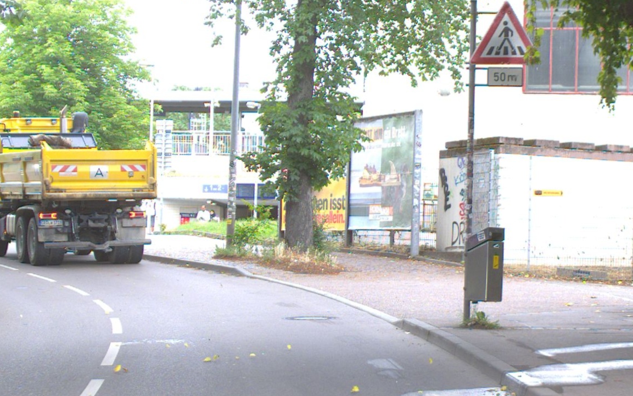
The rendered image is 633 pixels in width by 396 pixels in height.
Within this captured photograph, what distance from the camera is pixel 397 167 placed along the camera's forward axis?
143 ft

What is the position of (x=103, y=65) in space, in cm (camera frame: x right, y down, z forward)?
(-848, -524, 7501)

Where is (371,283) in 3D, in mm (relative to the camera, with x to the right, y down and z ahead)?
(984, 1512, 33605)

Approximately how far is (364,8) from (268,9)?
3.38 metres

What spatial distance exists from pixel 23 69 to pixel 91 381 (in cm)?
5731

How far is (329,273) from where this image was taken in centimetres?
3631

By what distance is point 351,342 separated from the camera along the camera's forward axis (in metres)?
21.2

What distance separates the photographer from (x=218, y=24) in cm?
4013

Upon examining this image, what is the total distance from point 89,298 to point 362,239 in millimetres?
15554

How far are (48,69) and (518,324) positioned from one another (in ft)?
173

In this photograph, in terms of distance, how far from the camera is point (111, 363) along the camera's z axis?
742 inches

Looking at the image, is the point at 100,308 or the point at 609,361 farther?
the point at 100,308

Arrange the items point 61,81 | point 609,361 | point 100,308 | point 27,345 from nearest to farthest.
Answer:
1. point 609,361
2. point 27,345
3. point 100,308
4. point 61,81

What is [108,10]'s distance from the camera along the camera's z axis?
73.9 m

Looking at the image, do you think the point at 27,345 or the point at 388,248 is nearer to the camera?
the point at 27,345

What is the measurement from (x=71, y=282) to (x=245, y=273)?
3505mm

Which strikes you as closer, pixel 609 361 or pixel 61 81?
pixel 609 361

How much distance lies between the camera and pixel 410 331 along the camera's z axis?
23.0 metres

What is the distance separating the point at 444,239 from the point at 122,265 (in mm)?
10632

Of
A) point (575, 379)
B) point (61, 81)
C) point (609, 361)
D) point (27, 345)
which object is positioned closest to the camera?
point (575, 379)

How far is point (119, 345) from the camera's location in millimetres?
21134

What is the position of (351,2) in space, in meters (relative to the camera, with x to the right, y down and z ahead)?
(0.71, -3.93, 38.17)

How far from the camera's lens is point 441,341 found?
2138 cm
